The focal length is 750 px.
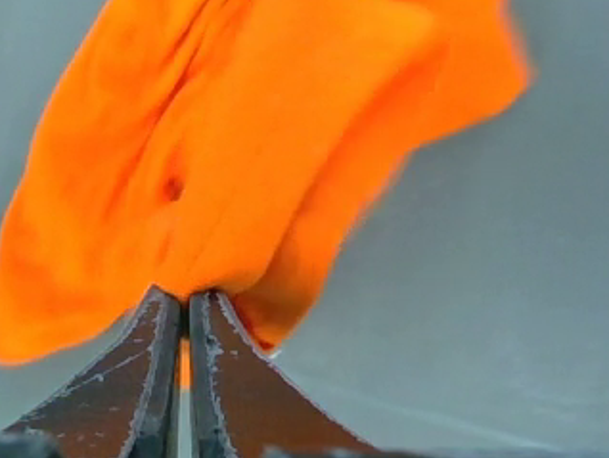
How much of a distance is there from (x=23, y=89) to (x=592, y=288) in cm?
32.9

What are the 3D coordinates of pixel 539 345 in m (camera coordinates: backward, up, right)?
(-0.391, -0.057, 0.114)

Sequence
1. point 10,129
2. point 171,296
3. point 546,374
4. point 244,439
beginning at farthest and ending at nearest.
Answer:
point 10,129
point 546,374
point 171,296
point 244,439

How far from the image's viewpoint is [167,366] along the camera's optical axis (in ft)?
0.331

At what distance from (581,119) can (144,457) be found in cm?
36.9

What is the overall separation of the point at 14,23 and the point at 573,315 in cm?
35.1

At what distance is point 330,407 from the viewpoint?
1.307 feet

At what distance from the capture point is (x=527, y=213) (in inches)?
15.58

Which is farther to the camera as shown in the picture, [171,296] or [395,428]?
[395,428]

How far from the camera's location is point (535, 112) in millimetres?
399

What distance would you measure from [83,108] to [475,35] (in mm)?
209

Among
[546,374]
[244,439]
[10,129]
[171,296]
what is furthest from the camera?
[10,129]

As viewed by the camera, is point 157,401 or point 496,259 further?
point 496,259

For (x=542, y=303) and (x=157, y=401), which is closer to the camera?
(x=157, y=401)

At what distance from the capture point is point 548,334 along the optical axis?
15.38 inches

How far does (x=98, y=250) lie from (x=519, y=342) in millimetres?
219

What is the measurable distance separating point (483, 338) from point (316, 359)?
0.084 metres

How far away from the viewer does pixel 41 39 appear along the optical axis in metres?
0.430

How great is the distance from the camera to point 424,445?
1.288 ft

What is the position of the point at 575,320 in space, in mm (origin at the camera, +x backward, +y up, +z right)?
(-390, -45, 131)

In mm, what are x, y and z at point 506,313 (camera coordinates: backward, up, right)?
(-394, -42, 99)

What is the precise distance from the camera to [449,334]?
15.57 inches

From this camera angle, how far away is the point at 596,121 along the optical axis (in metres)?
0.396
